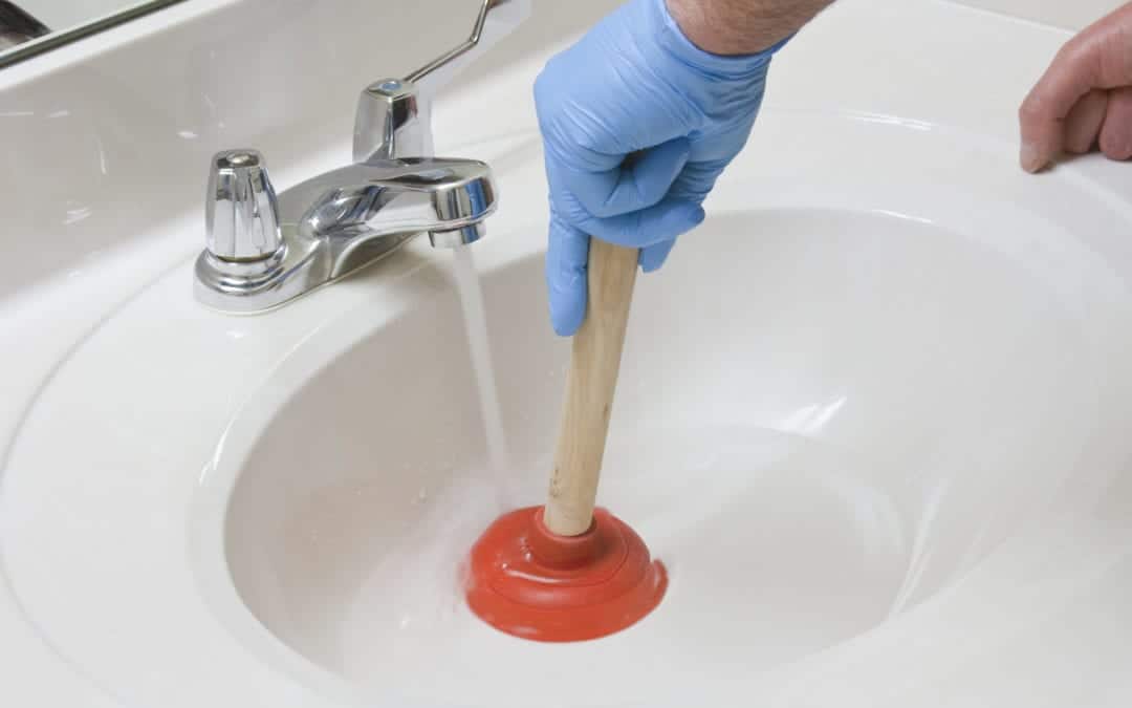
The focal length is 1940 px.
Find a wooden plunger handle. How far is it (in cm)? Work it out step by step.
Pixel: (591, 388)
Edges: (564, 534), (616, 245)
Size in pixels = √((616 - 564)² + (534 - 245)²) = 294 px
True size ≈ 13.5 cm
Distance from the camera = focal length × true size / size in pixels = 1940 × 13.5 / 294 = 89.1 cm
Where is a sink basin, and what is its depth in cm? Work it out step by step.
Pixel: (723, 436)
Edges: (235, 579), (1117, 307)
Size in pixels = √((1117 - 235)² + (579 - 307)²) = 923 px
True size ≈ 47.9 cm
Distance from the camera = focal length × true size / size in pixels = 1940 × 47.9 / 923 = 100.7 cm
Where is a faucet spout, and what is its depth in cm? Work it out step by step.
Pixel: (394, 200)
Edges: (281, 208), (494, 194)
Size in pixels = √((494 - 281)² + (208 - 194)²) = 213 px
True size ≈ 10.0 cm
Distance from the camera = focal length × true size / size in pixels = 1940 × 10.0 / 213 = 91.1 cm
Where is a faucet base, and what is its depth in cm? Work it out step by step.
Pixel: (283, 271)
Edges: (195, 294), (419, 235)
Size in pixels = √((419 - 195)² + (294 - 235)²) = 232 px
True size ≈ 11.3 cm
Distance from the camera = focal length × true size / size in pixels = 1940 × 11.3 / 232 = 94.5 cm
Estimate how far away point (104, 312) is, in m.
0.942
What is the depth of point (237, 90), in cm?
100.0
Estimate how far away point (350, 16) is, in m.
1.038
